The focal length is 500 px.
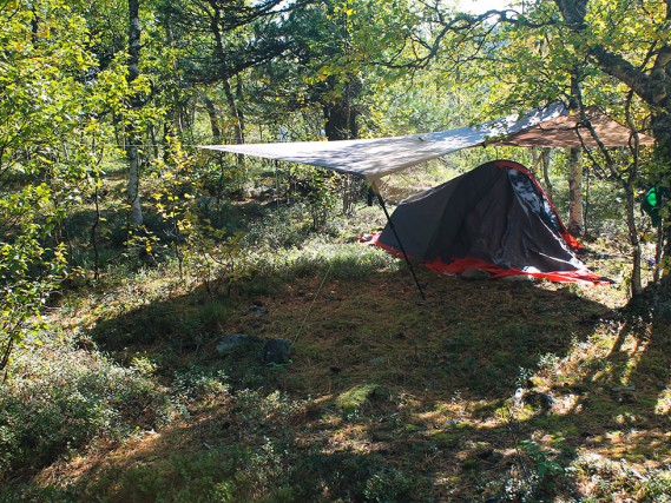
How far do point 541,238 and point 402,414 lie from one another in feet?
14.0

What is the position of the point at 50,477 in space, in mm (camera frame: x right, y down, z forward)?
(-1869, 1484, 3355)

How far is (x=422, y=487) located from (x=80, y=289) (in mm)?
6136

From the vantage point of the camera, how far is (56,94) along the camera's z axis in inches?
177

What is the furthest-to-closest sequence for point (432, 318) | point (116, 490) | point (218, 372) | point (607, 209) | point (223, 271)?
point (607, 209) > point (223, 271) > point (432, 318) > point (218, 372) > point (116, 490)

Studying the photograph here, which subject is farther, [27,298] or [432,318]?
[432,318]

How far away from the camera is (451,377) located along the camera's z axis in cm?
464

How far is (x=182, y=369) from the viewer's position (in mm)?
4906

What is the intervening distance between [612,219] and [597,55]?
24.1 feet

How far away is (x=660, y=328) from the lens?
17.0ft

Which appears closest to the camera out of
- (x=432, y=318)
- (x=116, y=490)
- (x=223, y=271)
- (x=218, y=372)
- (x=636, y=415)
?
(x=116, y=490)

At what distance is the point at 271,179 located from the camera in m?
16.0

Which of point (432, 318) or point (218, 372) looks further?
point (432, 318)

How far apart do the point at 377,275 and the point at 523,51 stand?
12.9ft

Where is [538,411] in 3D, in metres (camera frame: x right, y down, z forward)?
(1.62, 1.28, 3.97)

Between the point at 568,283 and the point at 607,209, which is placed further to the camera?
the point at 607,209

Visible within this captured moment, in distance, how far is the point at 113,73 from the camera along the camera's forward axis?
6.67 metres

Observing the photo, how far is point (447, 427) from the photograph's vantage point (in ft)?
12.3

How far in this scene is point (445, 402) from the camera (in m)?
4.20

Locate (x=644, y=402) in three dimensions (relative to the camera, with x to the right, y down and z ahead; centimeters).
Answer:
(251, 123, 401)

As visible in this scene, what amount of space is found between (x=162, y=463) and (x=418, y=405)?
199 centimetres

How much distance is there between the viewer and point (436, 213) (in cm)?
808

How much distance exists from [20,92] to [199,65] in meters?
9.75
